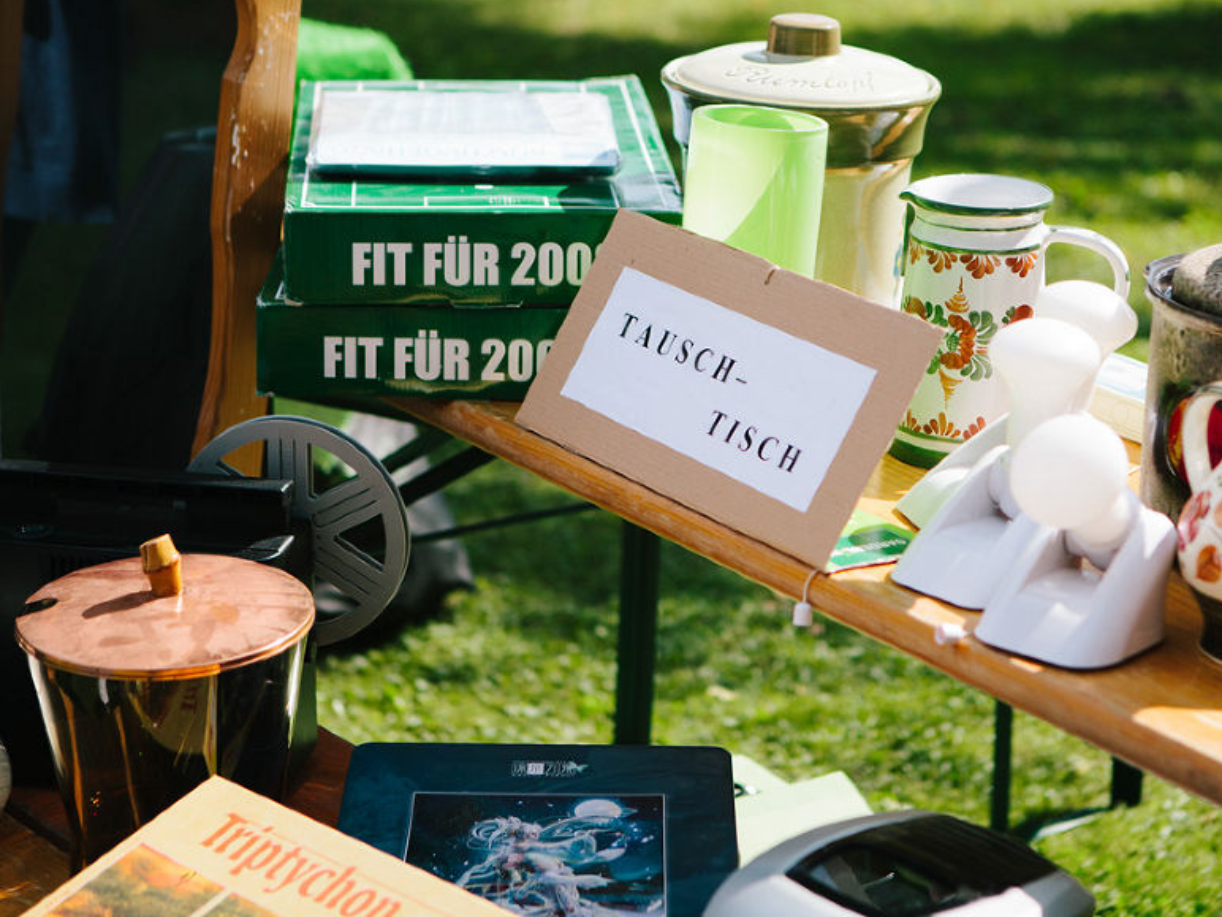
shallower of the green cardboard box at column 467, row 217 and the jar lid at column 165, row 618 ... The jar lid.
